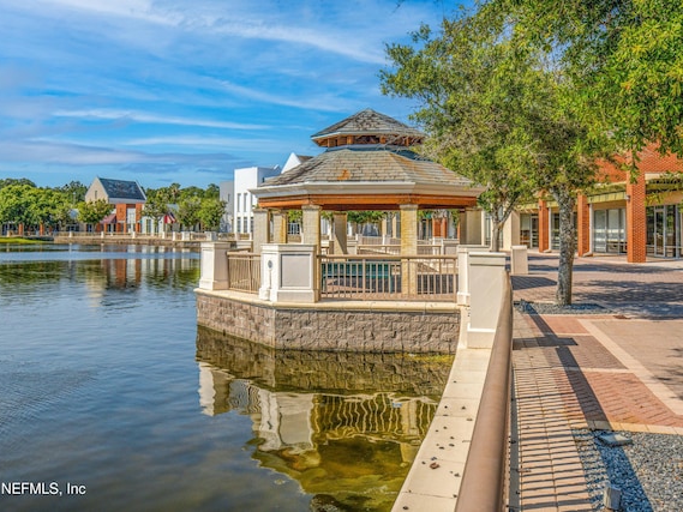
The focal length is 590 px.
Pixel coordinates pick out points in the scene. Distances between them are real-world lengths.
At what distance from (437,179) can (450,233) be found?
37.7 m

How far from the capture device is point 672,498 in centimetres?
438

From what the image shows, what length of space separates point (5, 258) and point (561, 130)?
4896 centimetres

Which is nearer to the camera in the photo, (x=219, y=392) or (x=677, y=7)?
(x=677, y=7)

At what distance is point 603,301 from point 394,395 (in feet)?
28.2

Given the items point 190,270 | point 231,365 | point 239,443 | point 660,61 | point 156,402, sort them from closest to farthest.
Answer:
1. point 660,61
2. point 239,443
3. point 156,402
4. point 231,365
5. point 190,270

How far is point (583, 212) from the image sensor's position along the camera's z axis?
37457mm

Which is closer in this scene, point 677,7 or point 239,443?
point 677,7

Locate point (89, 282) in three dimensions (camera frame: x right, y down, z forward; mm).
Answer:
(-12325, 1291, 28520)

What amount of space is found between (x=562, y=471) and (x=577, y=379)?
3.21 m

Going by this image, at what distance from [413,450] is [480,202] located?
17163 mm

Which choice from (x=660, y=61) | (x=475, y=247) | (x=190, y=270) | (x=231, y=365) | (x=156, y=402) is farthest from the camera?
(x=190, y=270)

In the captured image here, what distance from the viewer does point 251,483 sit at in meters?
6.33

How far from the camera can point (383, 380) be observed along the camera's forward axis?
35.1 feet

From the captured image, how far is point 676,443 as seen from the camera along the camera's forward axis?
5.45 m

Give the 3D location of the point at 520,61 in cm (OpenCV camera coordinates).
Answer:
(278, -302, 911)

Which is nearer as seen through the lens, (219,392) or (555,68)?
(219,392)

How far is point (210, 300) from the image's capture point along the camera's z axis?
15155 mm

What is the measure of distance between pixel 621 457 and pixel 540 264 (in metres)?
29.1

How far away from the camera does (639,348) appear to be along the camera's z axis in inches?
382

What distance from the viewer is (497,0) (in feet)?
29.7

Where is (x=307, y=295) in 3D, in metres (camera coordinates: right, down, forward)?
(-0.73, 0.86, 12.63)

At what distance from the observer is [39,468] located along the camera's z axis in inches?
264
